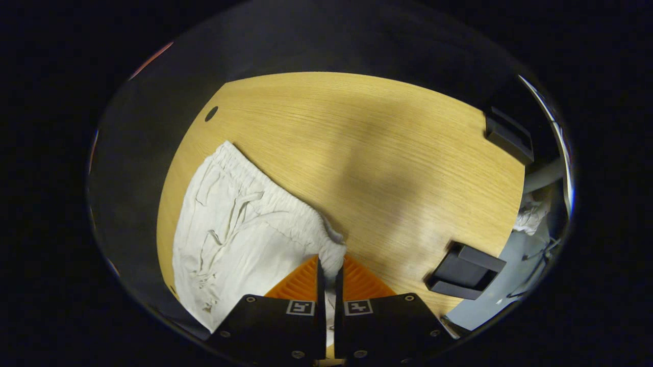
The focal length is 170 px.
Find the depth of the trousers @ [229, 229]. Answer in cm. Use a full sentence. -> The z-distance from the camera to the trousers @ [229, 229] is 20 centimeters.
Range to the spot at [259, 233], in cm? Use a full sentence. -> Measured from the camera, the spot at [259, 233] is 18 centimeters away.
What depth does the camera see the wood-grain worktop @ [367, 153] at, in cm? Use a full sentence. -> The camera is separated from the wood-grain worktop @ [367, 153] by 16 centimeters.
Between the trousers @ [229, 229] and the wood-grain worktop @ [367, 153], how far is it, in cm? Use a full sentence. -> The trousers @ [229, 229] lies at a distance from the wood-grain worktop @ [367, 153] of about 20 centimeters.
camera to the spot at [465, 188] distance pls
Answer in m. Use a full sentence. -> The spot at [465, 188] lies at roughly 0.12 meters from the camera.
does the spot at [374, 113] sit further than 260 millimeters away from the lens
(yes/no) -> No
